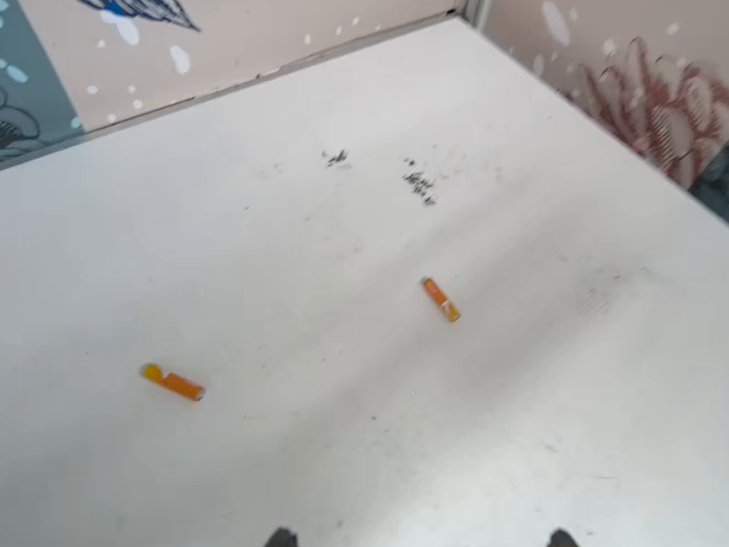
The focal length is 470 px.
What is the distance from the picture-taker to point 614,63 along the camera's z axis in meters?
0.605

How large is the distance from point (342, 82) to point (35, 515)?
1.593 ft

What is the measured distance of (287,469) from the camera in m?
0.331

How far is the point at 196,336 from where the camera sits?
0.383 metres

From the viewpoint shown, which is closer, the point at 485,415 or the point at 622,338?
the point at 485,415

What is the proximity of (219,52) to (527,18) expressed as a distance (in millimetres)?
443

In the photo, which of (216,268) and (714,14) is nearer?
(216,268)

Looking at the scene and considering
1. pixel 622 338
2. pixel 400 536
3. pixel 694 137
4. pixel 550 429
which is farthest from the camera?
pixel 694 137

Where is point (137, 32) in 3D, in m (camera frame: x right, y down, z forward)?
(-0.221, -0.222, 0.497)

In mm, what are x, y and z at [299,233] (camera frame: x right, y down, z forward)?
(-58, -35, 449)

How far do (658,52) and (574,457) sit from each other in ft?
1.607

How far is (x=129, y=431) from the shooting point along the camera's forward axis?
33.9 centimetres

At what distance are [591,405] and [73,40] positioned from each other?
1.825 ft

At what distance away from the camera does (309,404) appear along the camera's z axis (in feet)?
1.176

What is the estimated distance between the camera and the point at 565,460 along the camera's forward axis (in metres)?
0.346

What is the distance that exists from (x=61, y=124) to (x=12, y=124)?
1.50 inches

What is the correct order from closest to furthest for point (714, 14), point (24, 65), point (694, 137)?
1. point (24, 65)
2. point (714, 14)
3. point (694, 137)

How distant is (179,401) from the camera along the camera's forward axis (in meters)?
0.353

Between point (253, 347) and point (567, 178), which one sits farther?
point (567, 178)

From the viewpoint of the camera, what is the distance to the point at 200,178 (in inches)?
18.72

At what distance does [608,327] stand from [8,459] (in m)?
0.471

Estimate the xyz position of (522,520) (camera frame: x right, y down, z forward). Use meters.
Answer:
(0.114, 0.165, 0.320)

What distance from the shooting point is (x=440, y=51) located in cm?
65.0
